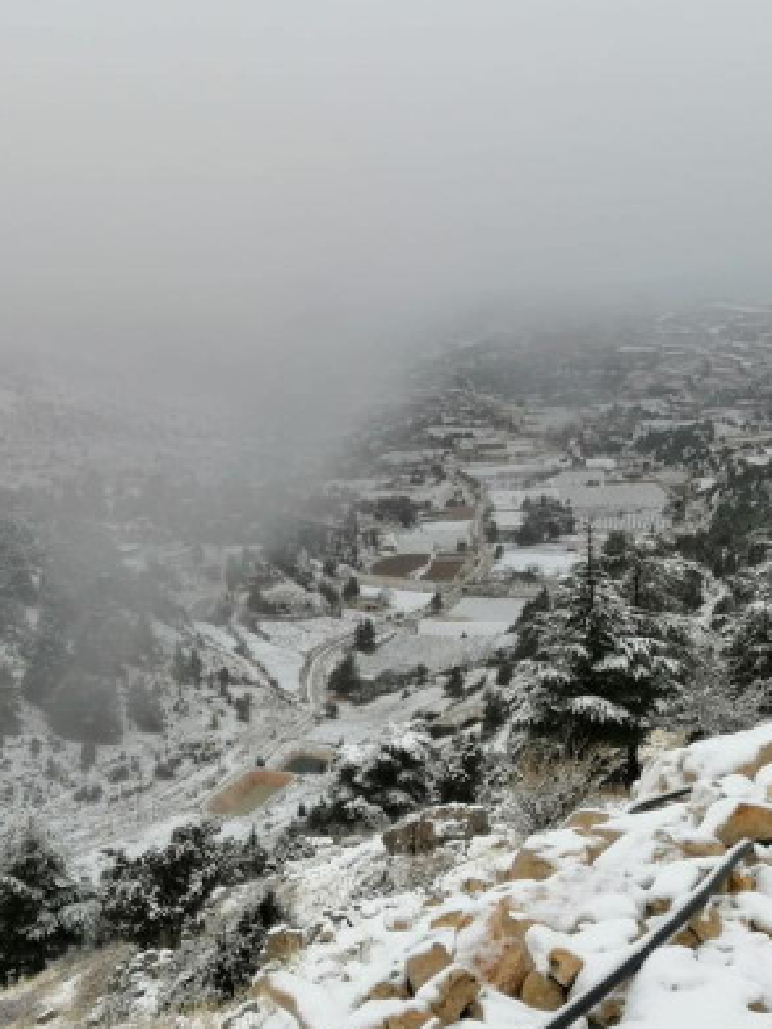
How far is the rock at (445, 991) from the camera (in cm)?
346.9
